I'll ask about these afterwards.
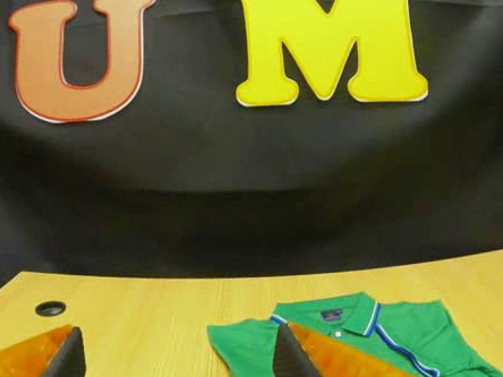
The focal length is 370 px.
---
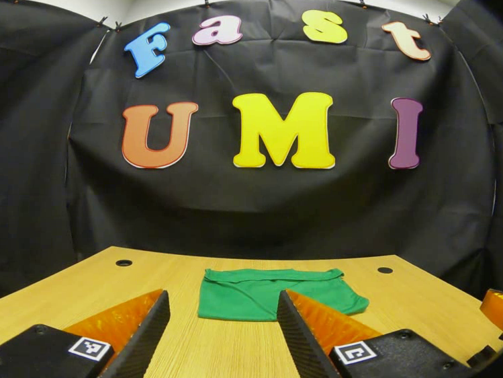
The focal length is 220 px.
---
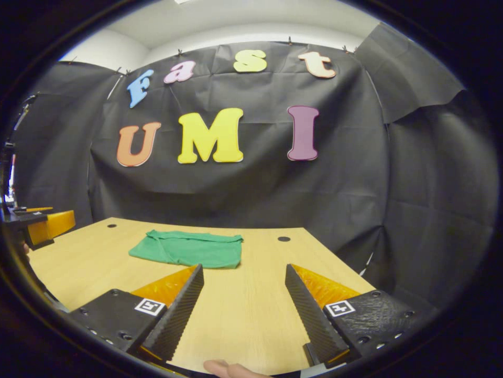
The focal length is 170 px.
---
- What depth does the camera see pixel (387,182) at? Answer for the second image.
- 67.6 cm or so.
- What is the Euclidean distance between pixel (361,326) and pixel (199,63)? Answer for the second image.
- I get 93.4 cm.
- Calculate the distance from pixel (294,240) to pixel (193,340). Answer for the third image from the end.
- My estimate is 27.7 cm.
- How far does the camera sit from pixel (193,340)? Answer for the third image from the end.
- 46.7 cm from the camera.
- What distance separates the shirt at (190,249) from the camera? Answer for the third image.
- Close to 51.2 cm.
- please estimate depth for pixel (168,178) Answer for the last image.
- 79.1 cm.
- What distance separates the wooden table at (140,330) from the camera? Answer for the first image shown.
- I'd say 48.6 cm.
